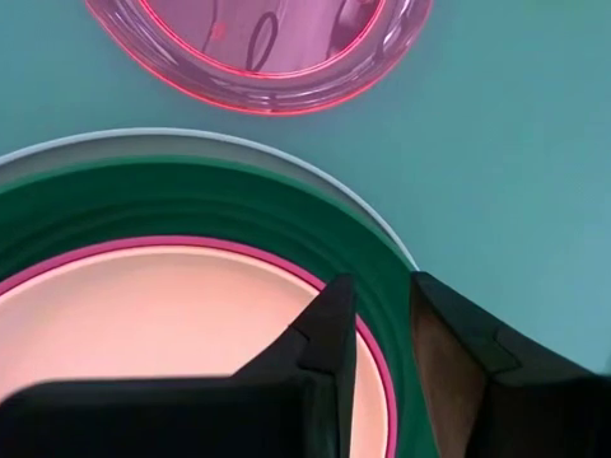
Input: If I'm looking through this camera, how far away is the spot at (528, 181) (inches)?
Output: ~9.0 in
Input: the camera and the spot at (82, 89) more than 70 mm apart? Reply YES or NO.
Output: YES
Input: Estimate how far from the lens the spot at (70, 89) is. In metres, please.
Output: ~0.176 m
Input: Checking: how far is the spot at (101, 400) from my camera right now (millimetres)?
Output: ~35 mm
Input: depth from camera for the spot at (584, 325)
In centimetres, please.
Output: ~25.5 cm
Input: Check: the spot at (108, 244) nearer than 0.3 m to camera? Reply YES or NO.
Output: YES
